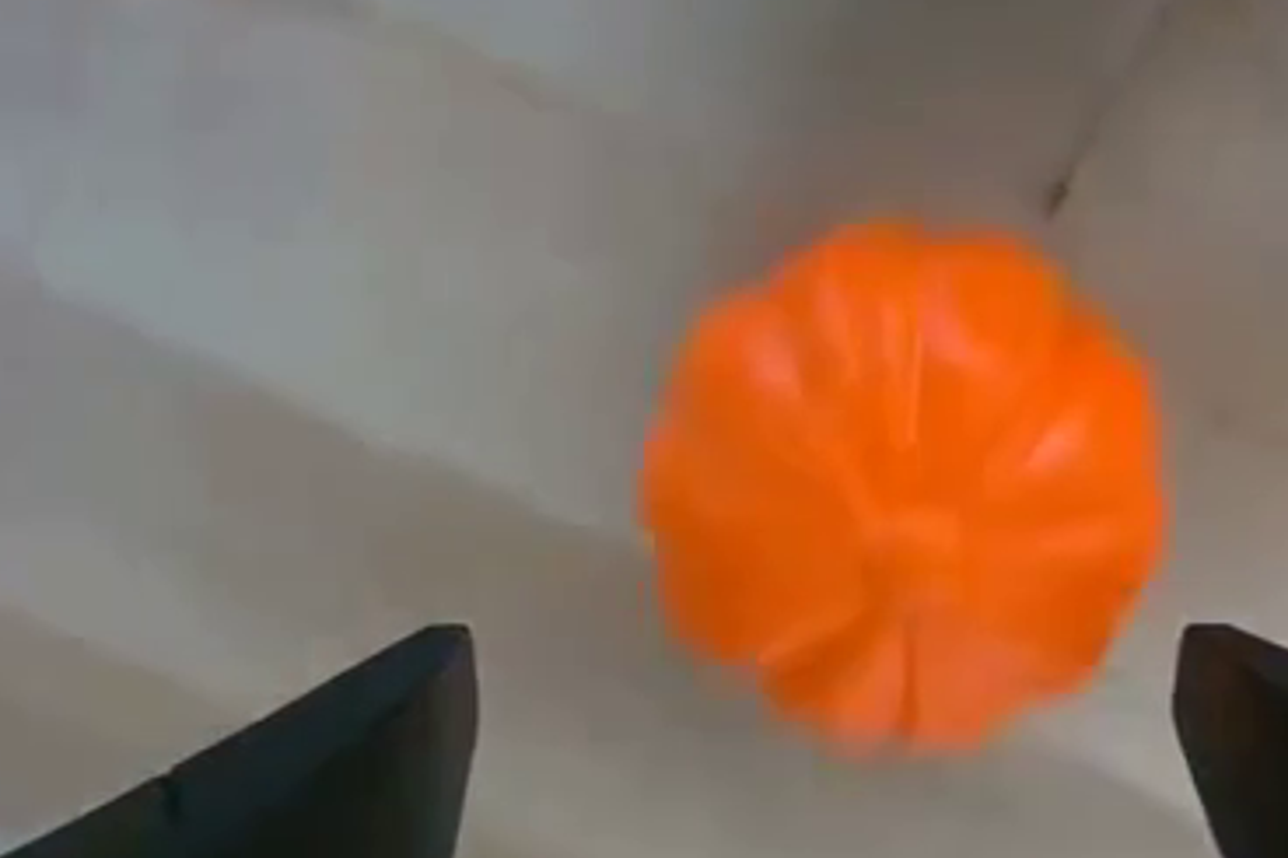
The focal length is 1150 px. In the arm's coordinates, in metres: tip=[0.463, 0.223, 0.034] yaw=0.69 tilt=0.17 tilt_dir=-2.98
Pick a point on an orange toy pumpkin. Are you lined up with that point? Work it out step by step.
Orange toy pumpkin: pixel (901, 488)
Going straight down, the gripper lands at: (861, 675)
Offset right in the picture ≈ 0.003 m
Offset up in the picture ≈ 0.018 m
Picture right, in the arm's axes = (cos(yaw), sin(yaw)) = (cos(0.69), sin(0.69)) = (0.771, 0.637)
Picture up, in the arm's axes = (-sin(yaw), cos(yaw)) = (-0.637, 0.771)
Move = offset right · picture right + offset up · picture up = 0.003 · (0.771, 0.637) + 0.018 · (-0.637, 0.771) = (-0.009, 0.016) m
Goal = tip + move = (0.463, 0.223) + (-0.009, 0.016) = (0.454, 0.239) m
Distance to move = √((-0.009)² + 0.016²) = 0.018 m
Lined up (within 0.02 m)? 0.018 < 0.02, so yes
